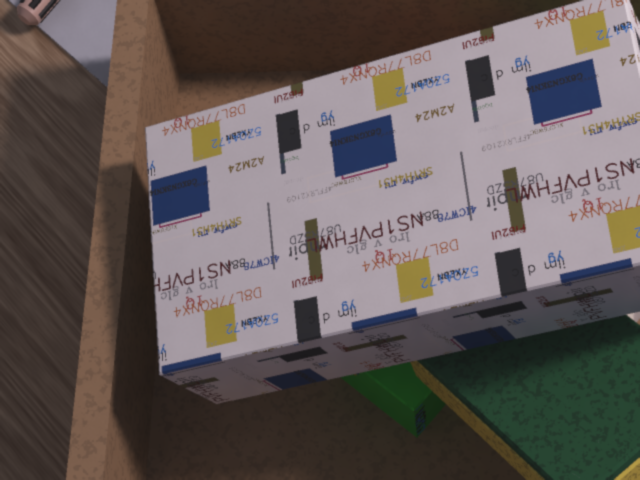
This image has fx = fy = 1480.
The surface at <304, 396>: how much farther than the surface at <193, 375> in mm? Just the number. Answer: 84
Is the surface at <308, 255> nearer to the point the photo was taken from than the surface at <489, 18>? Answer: Yes
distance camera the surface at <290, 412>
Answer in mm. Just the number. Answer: 628
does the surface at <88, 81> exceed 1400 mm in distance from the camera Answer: No
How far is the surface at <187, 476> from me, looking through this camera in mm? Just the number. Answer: 621
